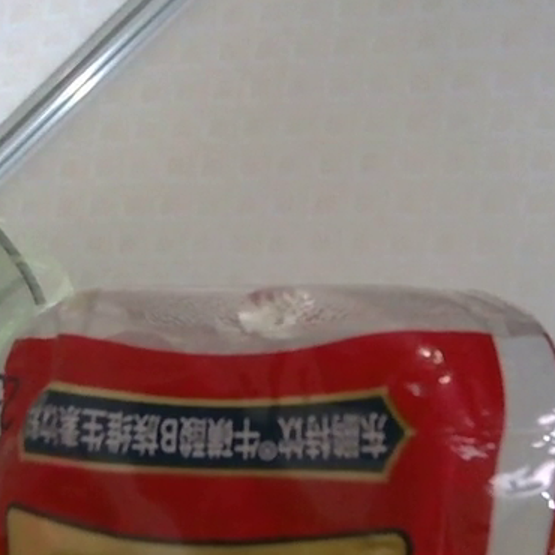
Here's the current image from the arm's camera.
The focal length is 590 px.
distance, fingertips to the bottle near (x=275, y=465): 42 mm
